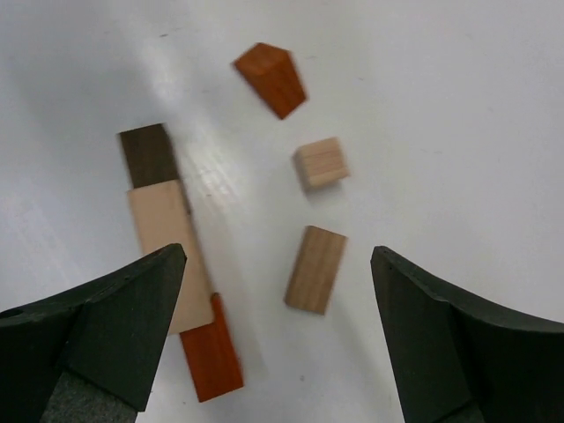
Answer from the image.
[request] For a robot that picked up the tan-brown block at pixel <163, 224>, which way would it carry it to reach the tan cube at pixel <320, 160>, left or right in the frame?
[reply] Right.
[request] Pretend the robot grabs the brown block at pixel <267, 66> and brings it to the tan-brown block at pixel <163, 224>. Does the gripper carry it left or right in the frame?
[reply] Left.
[request] The tan cube at pixel <320, 160> stays where it is. Does the tan-brown block at pixel <163, 224> need to move up or down in the image to get there?
[reply] Up.
[request] In this photo, would you say the brown block at pixel <267, 66> is down or up from the tan-brown block at pixel <163, 224>?
[reply] Up.
